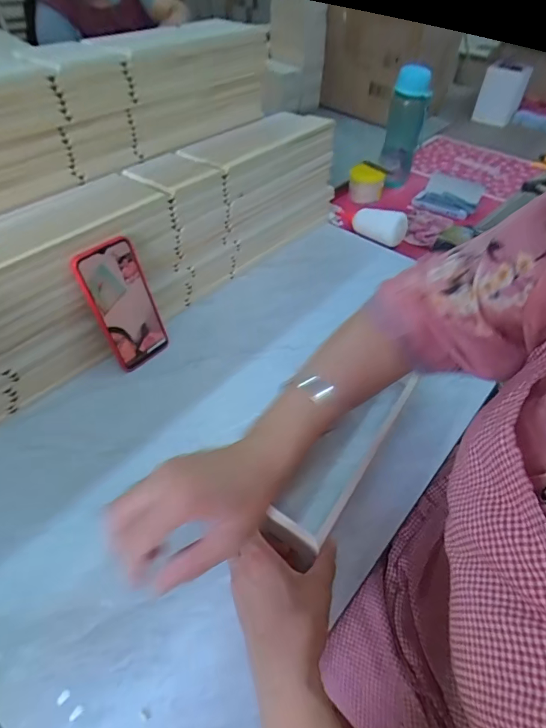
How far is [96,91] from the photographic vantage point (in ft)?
1.60

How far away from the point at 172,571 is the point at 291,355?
366mm

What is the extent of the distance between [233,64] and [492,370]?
2.004 ft

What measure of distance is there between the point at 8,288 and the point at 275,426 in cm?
31.9

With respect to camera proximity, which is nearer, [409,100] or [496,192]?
[409,100]

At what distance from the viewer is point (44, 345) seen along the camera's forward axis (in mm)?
494

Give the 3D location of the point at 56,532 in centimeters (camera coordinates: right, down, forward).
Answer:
(-22.1, 17.2, 42.3)

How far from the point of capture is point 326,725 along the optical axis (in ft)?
0.87

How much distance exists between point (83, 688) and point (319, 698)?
0.648ft

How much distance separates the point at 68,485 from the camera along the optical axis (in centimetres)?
45.8

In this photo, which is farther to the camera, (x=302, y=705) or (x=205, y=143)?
(x=205, y=143)

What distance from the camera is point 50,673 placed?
341mm

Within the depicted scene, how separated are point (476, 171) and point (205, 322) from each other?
0.89 m

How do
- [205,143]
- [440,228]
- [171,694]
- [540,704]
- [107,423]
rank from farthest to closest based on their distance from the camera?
[440,228] → [205,143] → [107,423] → [171,694] → [540,704]

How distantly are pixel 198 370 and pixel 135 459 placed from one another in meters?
0.15

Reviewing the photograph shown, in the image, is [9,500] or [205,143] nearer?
[9,500]

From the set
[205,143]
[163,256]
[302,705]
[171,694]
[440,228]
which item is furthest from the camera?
[440,228]

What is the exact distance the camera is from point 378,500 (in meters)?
0.45

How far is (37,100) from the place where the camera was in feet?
1.52

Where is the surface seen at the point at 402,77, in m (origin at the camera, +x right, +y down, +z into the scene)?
(0.266, -0.587, 0.849)

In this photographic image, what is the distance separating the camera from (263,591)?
32.6cm

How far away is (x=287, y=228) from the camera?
765 millimetres

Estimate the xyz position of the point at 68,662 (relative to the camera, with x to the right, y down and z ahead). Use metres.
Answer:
(-0.171, 0.249, 0.346)
